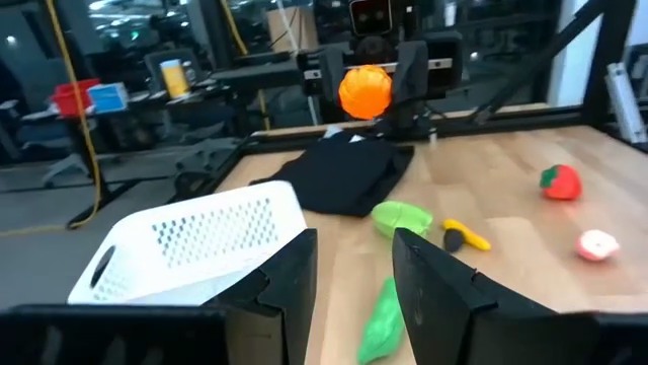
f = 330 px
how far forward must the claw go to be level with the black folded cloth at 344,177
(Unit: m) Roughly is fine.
0.40
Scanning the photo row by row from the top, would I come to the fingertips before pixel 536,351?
yes
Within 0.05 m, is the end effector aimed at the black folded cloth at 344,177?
no
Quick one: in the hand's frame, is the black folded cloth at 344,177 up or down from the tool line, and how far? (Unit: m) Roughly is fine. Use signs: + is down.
0.11
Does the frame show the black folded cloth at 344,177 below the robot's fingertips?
no
